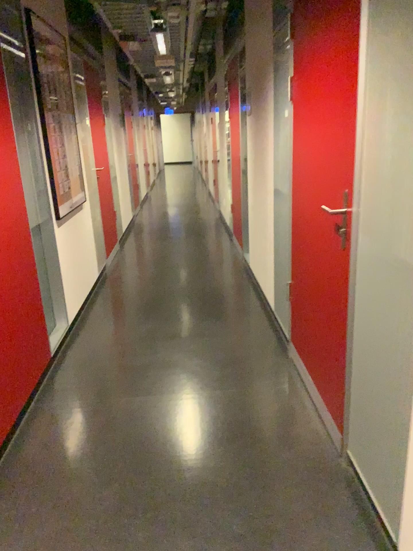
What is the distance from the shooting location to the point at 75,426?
7.49 feet

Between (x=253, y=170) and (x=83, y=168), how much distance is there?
153 centimetres

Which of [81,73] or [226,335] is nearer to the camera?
[226,335]

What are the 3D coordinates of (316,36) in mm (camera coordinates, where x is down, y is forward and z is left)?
(-977, 1916, -464)

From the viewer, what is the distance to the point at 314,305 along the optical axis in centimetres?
223

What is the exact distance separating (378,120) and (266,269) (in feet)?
8.00

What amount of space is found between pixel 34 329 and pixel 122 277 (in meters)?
2.22

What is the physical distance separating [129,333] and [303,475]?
179 cm

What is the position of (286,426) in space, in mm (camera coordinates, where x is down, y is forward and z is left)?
(753, 2195, -387)

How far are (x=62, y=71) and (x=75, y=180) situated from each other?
0.86 meters

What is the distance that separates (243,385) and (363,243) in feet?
4.36

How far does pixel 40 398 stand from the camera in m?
2.55

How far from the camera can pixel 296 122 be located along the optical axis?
232cm

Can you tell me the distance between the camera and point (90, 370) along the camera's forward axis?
283cm

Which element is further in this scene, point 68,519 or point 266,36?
point 266,36

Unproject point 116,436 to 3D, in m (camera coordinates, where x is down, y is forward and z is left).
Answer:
(0.80, 2.19, 0.43)

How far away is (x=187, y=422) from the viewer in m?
2.27

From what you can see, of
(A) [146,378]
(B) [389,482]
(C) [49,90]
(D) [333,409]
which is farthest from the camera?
(C) [49,90]

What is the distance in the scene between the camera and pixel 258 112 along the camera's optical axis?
3.70 metres

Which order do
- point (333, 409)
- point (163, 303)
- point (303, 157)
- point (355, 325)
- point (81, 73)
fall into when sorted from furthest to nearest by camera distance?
point (81, 73) → point (163, 303) → point (303, 157) → point (333, 409) → point (355, 325)

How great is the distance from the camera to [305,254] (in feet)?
7.71

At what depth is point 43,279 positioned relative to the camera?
298cm

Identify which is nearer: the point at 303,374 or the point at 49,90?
the point at 303,374
